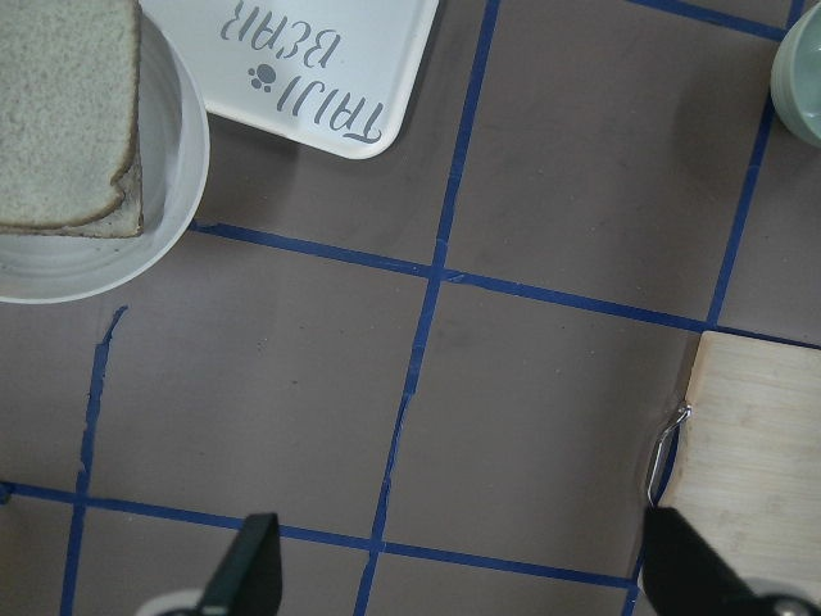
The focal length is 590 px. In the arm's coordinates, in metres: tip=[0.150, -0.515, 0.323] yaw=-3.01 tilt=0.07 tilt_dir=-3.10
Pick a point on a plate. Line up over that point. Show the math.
Plate: pixel (44, 270)
Going straight down, the gripper lands at: (402, 340)
Offset right in the image ≈ -0.236 m
Offset up in the image ≈ 0.066 m
Image right, in the arm's axes = (cos(yaw), sin(yaw)) = (cos(-3.01), sin(-3.01)) = (-0.991, -0.131)
Image up, in the arm's axes = (-sin(yaw), cos(yaw)) = (0.131, -0.991)
Move = offset right · image right + offset up · image up = -0.236 · (-0.991, -0.131) + 0.066 · (0.131, -0.991) = (0.243, -0.034) m
Target = tip + move = (0.150, -0.515) + (0.243, -0.034) = (0.393, -0.549) m
Distance to move = √(0.243² + (-0.034)²) = 0.245 m
Lined up to begin with (within 0.02 m)? 0.245 ≥ 0.02, so no
